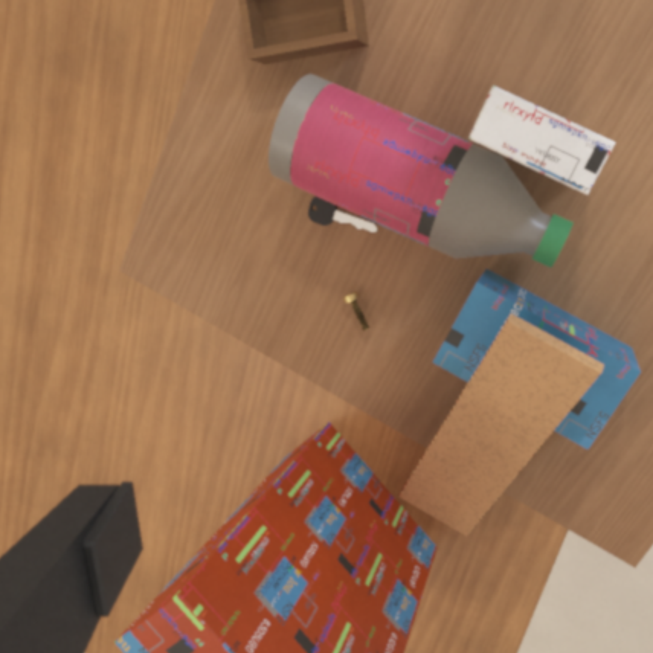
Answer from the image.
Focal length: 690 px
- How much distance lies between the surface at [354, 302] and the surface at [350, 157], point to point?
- approx. 12 centimetres
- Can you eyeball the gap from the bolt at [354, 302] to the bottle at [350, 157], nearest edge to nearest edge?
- approx. 6 centimetres
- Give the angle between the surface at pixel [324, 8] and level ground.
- approx. 0 deg
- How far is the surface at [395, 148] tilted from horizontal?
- approx. 27 deg
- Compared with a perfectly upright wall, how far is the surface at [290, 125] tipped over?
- approx. 84 deg
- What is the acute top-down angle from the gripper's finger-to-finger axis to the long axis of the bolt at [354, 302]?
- approx. 63 deg
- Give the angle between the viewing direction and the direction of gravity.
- approx. 23 deg
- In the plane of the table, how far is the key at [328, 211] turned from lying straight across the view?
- approx. 16 deg
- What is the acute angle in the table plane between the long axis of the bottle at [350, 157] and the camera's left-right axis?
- approx. 21 deg
